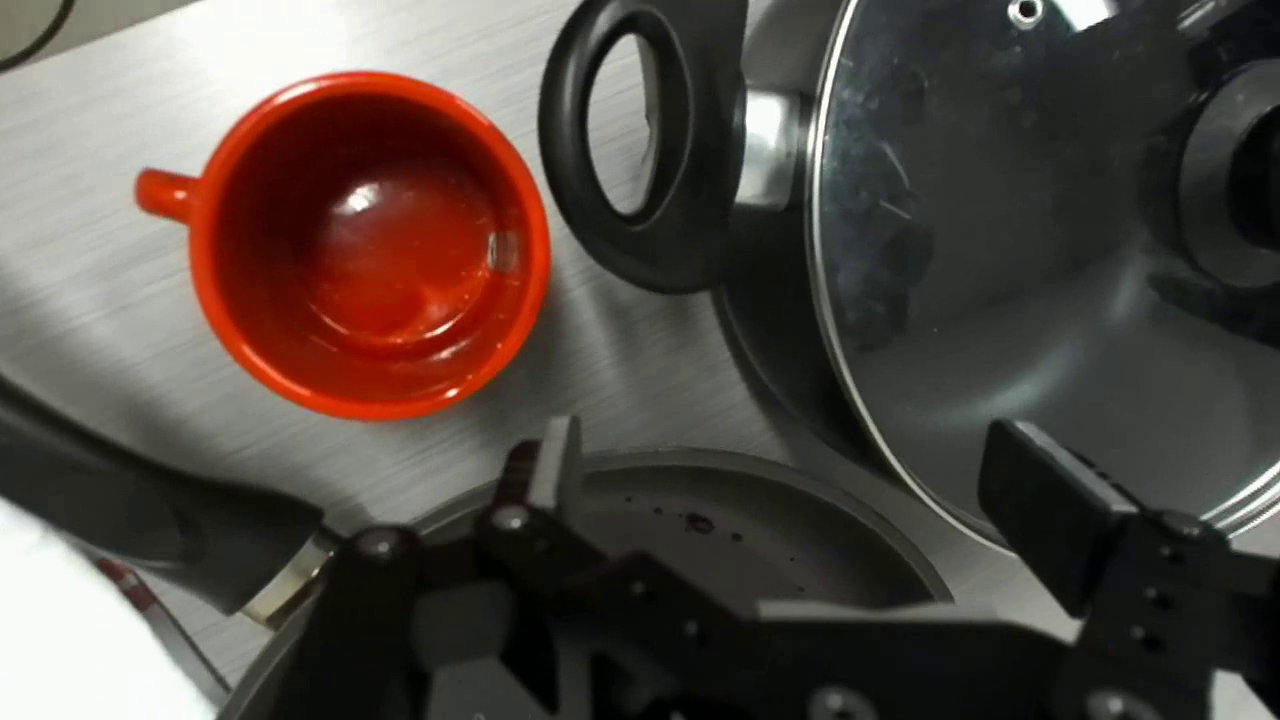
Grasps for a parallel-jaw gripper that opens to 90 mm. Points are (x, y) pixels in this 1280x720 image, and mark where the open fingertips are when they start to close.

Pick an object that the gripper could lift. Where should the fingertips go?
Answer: [[378, 318], [448, 441]]

